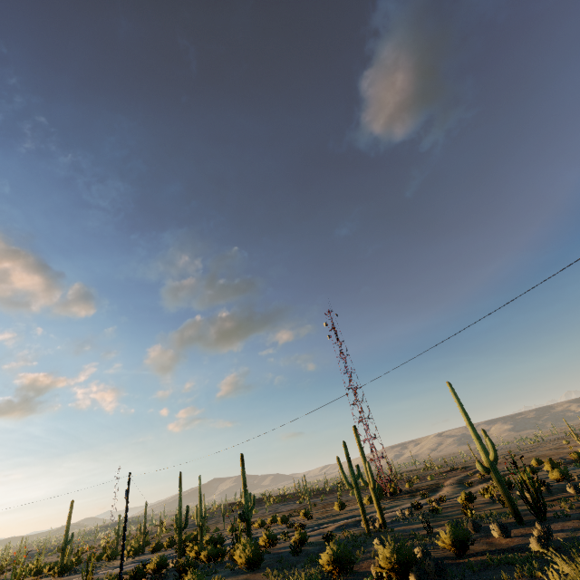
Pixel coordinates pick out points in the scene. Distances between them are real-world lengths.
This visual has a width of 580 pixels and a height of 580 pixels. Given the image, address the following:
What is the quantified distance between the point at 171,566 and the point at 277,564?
1671 cm

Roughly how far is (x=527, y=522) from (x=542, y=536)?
8.88 meters

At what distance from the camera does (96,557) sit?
207ft

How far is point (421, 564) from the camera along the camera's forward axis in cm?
1502

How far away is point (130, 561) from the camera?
47.4 metres

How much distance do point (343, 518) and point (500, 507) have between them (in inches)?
1077

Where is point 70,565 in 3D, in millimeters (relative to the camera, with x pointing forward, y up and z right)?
(50062, -47481, -37938)

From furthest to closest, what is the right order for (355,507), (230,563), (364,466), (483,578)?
(355,507) → (364,466) → (230,563) → (483,578)

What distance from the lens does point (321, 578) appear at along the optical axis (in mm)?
18047

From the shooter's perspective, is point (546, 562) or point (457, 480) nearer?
point (546, 562)

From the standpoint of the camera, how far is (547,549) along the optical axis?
14891 mm

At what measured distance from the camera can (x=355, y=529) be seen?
1270 inches

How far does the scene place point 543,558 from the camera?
13.9 metres

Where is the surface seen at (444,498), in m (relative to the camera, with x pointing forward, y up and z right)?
(41.41, -29.83, 22.06)

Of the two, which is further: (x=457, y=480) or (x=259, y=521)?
(x=457, y=480)

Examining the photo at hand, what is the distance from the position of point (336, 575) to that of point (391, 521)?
18.3 meters

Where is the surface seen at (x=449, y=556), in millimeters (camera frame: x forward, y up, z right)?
(17547, -16149, 9678)

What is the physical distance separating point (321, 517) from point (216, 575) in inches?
1817

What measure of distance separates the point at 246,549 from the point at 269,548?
8762mm

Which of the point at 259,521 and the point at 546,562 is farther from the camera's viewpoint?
the point at 259,521

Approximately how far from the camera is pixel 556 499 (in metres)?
27.1

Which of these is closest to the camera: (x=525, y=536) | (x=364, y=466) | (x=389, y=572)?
(x=389, y=572)

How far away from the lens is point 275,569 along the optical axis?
22297 mm
